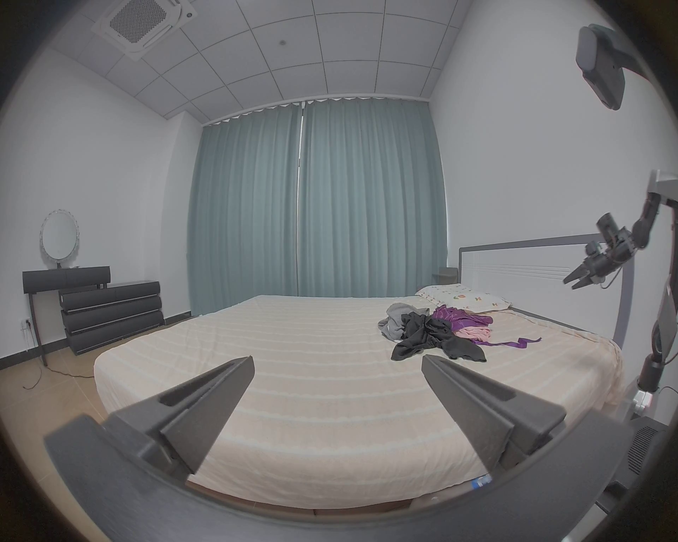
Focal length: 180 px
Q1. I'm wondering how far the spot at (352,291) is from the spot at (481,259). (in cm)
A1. 126.4 cm

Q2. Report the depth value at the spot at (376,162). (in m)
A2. 1.868 m

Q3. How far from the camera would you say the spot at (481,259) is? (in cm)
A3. 125.1 cm

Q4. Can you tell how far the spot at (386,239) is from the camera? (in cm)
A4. 190.6 cm

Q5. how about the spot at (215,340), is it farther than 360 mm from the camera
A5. yep

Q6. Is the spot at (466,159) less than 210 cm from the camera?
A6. yep

